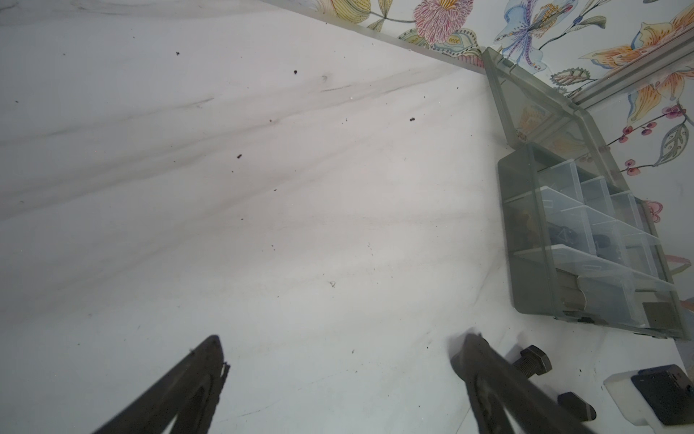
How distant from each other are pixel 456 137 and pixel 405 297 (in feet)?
0.71

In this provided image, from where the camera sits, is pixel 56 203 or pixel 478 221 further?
pixel 478 221

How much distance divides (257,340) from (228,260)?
0.188 ft

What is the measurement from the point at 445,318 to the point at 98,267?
0.900ft

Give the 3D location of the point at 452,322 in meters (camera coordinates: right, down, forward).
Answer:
(0.108, 0.104, 0.242)

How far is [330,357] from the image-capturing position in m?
0.19

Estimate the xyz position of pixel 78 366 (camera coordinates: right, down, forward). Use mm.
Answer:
(-147, 81, 135)

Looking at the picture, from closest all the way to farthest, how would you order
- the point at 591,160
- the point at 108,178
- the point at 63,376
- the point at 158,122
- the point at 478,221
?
1. the point at 63,376
2. the point at 108,178
3. the point at 158,122
4. the point at 478,221
5. the point at 591,160

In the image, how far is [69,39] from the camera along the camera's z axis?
0.18 meters

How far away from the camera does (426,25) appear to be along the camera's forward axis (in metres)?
0.36

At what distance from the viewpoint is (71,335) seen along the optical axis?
5.38 inches

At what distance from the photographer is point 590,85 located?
21.42 inches

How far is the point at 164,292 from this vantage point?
158 mm

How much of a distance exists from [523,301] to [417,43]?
0.37 m

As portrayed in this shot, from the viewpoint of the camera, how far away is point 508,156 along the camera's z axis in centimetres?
32.9

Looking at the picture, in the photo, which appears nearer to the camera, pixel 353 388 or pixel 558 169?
pixel 353 388

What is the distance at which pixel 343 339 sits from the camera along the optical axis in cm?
19.6

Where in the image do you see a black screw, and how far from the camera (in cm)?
(531,363), 24.4 cm
